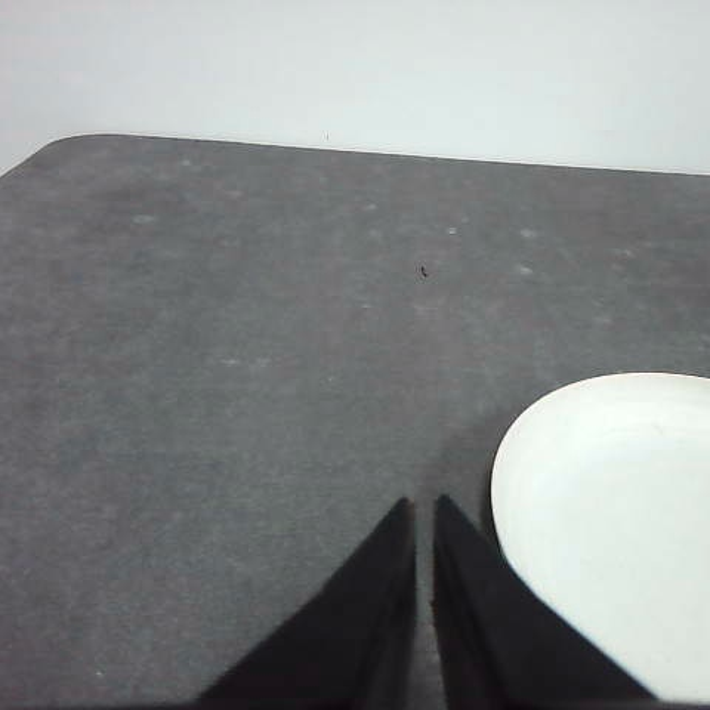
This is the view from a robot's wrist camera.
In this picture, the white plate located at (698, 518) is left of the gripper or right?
Right

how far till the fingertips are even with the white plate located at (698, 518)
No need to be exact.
15 centimeters

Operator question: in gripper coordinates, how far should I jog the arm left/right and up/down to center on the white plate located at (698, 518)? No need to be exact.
Right 12 centimeters / down 10 centimeters

